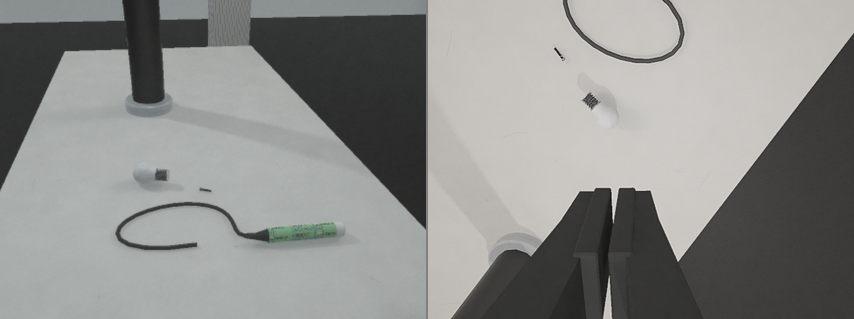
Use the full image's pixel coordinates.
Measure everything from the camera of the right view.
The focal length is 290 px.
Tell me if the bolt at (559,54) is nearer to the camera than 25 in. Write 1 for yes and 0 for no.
1
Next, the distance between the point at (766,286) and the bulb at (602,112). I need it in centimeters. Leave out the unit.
130.0
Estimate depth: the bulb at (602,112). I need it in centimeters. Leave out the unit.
33.4
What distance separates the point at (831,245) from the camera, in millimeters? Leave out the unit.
1200
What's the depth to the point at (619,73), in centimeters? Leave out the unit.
34.0
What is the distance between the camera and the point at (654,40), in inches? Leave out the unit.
12.8
